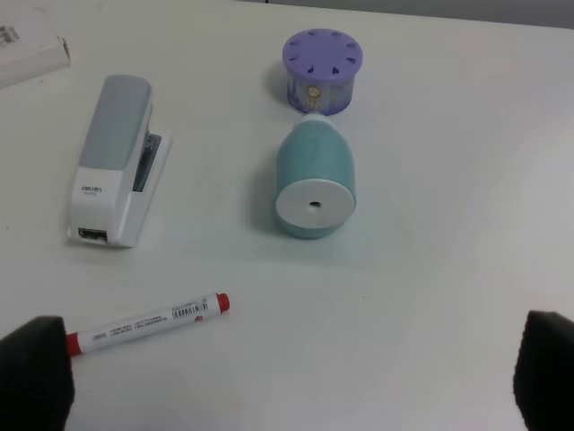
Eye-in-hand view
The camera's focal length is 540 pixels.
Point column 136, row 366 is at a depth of thirty-nine centimetres.
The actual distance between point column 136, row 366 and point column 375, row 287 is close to nineteen centimetres.
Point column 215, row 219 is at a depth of forty-seven centimetres.
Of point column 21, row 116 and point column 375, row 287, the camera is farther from point column 21, row 116.
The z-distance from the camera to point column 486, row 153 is fifty-two centimetres.
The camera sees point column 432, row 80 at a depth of fifty-eight centimetres.
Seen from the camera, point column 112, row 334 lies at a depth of thirty-nine centimetres.
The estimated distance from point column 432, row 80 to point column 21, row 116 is forty-two centimetres.
